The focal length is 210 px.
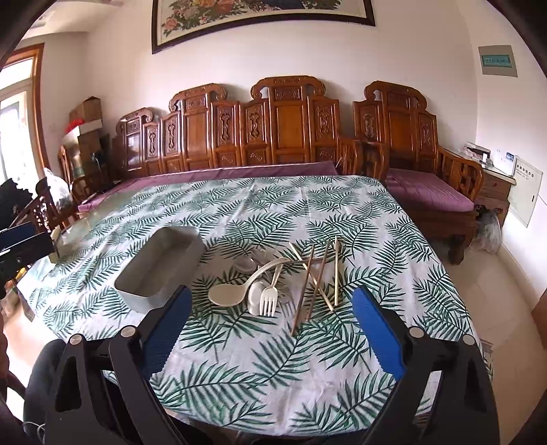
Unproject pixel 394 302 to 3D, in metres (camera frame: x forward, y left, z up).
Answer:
(0.298, -0.206, -0.120)

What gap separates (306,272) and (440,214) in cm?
91.7

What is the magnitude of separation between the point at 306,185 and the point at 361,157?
31.0cm

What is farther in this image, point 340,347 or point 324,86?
point 324,86

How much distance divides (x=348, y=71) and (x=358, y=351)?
5.304 feet

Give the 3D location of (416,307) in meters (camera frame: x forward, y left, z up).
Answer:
(0.278, -0.243, -0.129)

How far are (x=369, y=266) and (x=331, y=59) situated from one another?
1479 millimetres

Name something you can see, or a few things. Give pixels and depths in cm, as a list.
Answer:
- cloth (239, 370): 23.1 cm

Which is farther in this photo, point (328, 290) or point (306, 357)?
point (328, 290)

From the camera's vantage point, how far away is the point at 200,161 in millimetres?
1498

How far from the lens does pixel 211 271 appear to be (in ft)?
1.31

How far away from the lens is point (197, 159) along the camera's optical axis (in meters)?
1.49

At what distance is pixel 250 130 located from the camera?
1.37 m

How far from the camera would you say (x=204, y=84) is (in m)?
1.28

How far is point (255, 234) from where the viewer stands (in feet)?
1.64

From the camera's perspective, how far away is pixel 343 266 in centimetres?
38.5

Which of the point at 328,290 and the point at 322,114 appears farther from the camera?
the point at 322,114

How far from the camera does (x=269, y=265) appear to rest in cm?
37.2
